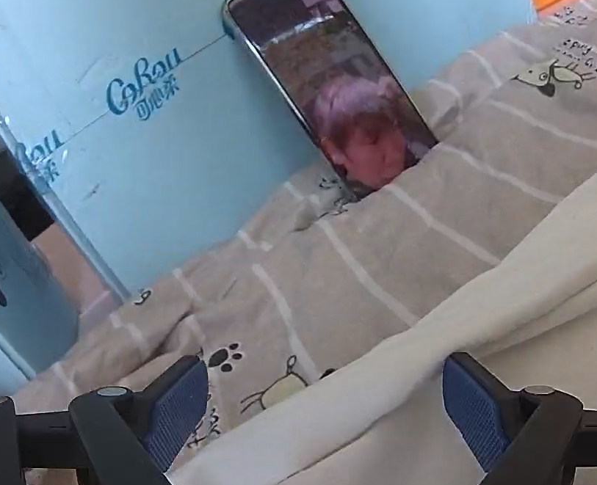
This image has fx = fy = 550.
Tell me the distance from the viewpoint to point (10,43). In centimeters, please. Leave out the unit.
26.0
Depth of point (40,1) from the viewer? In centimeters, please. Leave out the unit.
26.3
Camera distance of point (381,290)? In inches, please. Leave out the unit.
9.9
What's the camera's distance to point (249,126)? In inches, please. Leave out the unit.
13.3
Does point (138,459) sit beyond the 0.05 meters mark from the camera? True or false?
True.
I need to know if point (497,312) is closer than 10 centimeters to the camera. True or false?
False.
